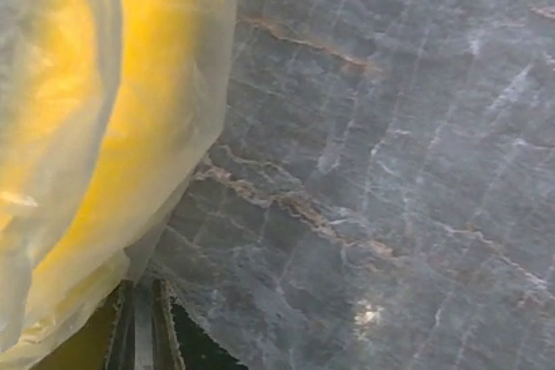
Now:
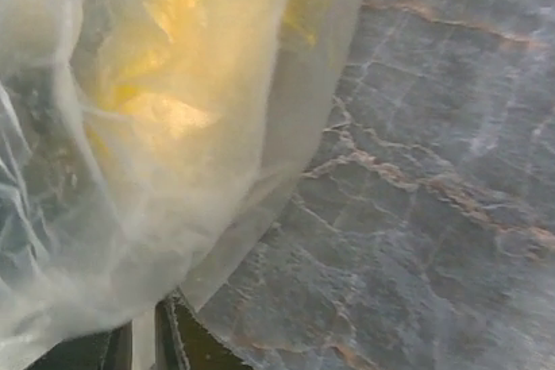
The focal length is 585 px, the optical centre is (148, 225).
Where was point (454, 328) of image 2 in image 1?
[306, 336]
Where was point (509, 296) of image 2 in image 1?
[352, 304]
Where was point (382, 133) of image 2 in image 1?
[237, 149]
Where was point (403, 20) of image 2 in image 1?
[253, 37]
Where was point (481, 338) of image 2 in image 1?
[329, 344]
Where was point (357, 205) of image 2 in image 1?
[215, 222]
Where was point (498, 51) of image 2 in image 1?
[340, 73]
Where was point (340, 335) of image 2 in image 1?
hidden
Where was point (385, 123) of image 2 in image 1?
[239, 140]
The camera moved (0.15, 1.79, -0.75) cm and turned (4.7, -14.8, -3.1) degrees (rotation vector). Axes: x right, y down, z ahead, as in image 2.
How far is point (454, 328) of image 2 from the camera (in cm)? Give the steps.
Match in image 1: (306, 336)
Lens distortion: small
Corrected for the turn = (306, 336) rotated by (-4.7, 14.8, 3.1) degrees = (481, 417)
Shift in y = 417 - 328 = 89 px
Pixels from centre = 417 - 225 = 192 px
Depth = (focal length * move down - pixels from centre * move ahead) / shift = (585 * 1.79 - 192 * (-0.75)) / 89 = (1047.15 - (-144)) / 89 = 1191.15 / 89 = 13.4 cm
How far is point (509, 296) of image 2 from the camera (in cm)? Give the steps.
Match in image 1: (352, 304)
Lens distortion: small
Corrected for the turn = (352, 304) rotated by (-4.7, 14.8, 3.1) degrees = (541, 386)
Shift in y = 386 - 296 = 90 px
Pixels from centre = 386 - 225 = 161 px
Depth = (focal length * move down - pixels from centre * move ahead) / shift = (585 * 1.79 - 161 * (-0.75)) / 90 = (1047.15 - (-120.75)) / 90 = 1167.9 / 90 = 13.0 cm
